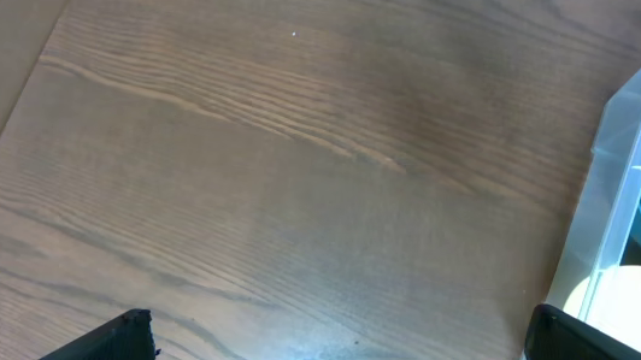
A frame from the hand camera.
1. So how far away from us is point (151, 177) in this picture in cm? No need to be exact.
48
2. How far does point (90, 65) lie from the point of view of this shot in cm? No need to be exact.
53
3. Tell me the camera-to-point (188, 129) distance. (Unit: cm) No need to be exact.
48
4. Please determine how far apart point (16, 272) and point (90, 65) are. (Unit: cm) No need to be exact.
28
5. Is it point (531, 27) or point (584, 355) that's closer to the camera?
point (584, 355)
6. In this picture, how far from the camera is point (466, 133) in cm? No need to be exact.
43
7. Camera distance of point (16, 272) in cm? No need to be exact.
48
